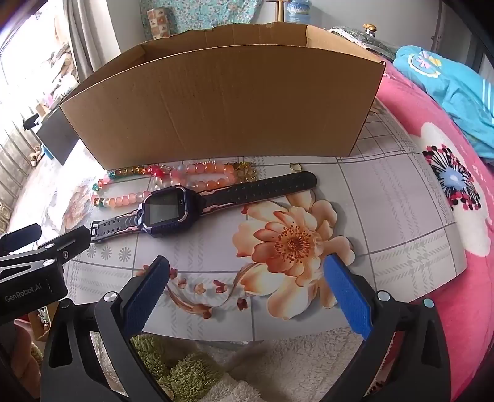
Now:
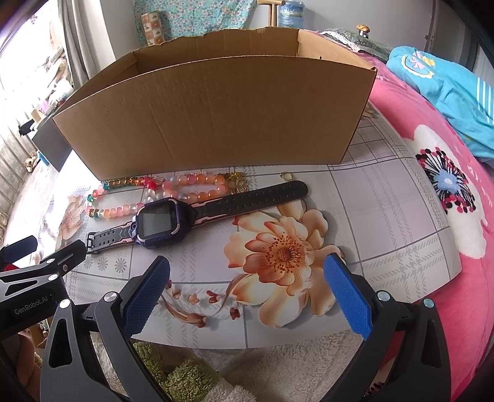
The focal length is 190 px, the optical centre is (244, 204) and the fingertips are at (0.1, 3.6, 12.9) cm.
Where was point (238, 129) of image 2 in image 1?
[249, 118]
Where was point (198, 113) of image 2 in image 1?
[210, 101]
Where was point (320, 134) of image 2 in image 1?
[330, 126]
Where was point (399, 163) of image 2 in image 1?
[407, 158]
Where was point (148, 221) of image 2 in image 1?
[155, 209]
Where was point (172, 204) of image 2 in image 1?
[180, 192]
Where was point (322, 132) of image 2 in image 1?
[332, 124]
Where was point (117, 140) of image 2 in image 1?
[126, 127]
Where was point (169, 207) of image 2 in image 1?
[177, 195]
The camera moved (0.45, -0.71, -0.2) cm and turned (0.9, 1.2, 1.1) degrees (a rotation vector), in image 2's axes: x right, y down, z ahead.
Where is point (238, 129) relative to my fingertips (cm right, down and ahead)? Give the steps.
In image 1: (249, 118)
Lens distortion: small
Without the rotation = (249, 118) rotated by (-0.9, -1.2, -1.1) degrees = (243, 122)
Parallax in y = 122 - 129 = -7 px, too small to triangulate
Depth by eye ≈ 15.9 cm
Right of the camera ≈ -0.6 cm
Down from the camera ≈ -6.6 cm
From the fingertips = (right, down, depth) - fingertips = (-0.6, -6.6, 15.9) - (0.1, 3.6, 12.9) = (-0.7, -10.2, 3.0) cm
Between the fingers? no
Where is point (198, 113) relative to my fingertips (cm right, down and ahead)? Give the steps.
In image 1: (210, 101)
Lens distortion: too large to triangulate
Depth by eye ≈ 14.0 cm
Right of the camera ≈ -3.8 cm
Down from the camera ≈ -7.4 cm
From the fingertips = (right, down, depth) - fingertips = (-3.8, -7.4, 14.0) - (0.1, 3.6, 12.9) = (-3.9, -11.0, 1.1) cm
Between the fingers? no
